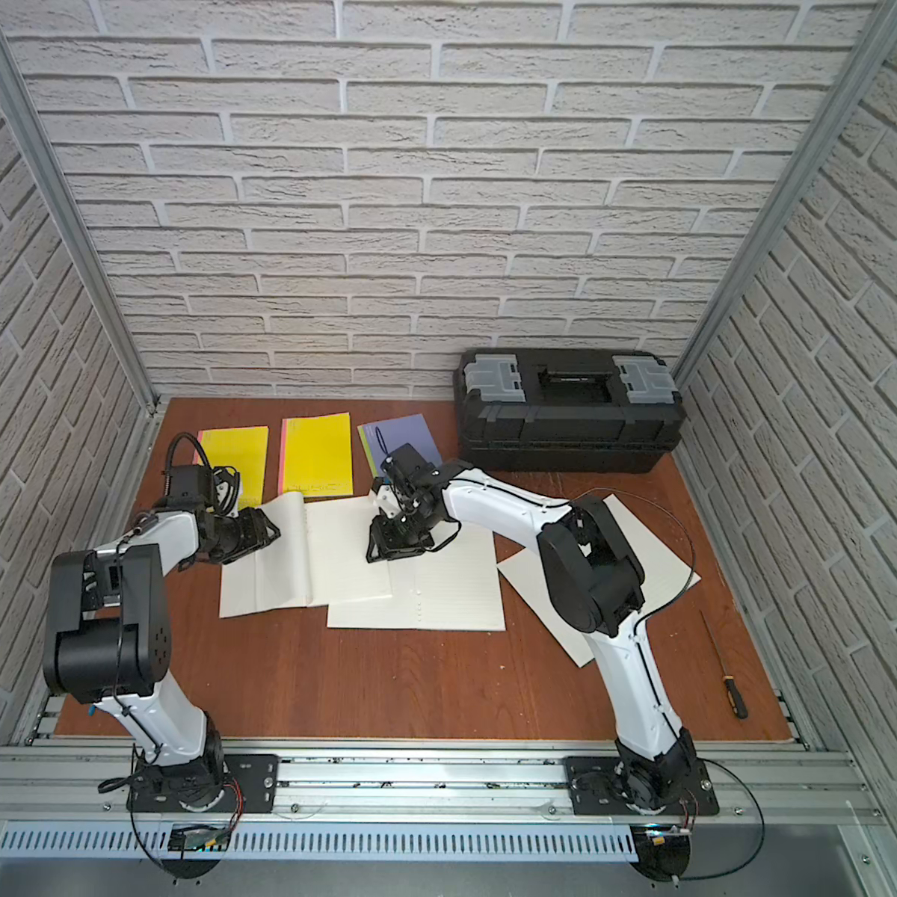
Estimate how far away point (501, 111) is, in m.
0.809
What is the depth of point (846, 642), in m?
0.788
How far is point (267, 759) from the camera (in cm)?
77.2
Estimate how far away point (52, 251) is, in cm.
91.1
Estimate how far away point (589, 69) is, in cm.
77.0
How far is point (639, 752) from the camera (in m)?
0.649
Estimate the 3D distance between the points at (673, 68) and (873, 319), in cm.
44.6
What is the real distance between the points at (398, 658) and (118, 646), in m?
0.501
